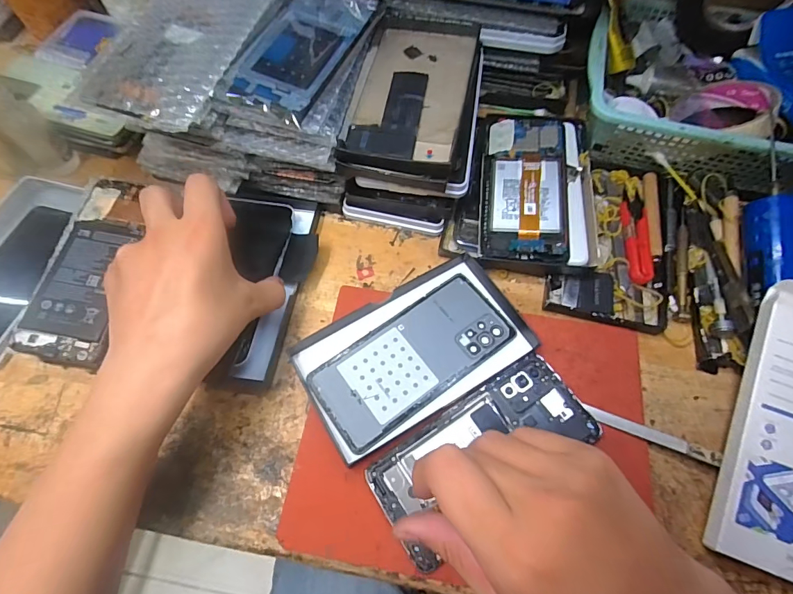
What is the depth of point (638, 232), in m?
0.38
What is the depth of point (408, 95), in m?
0.37
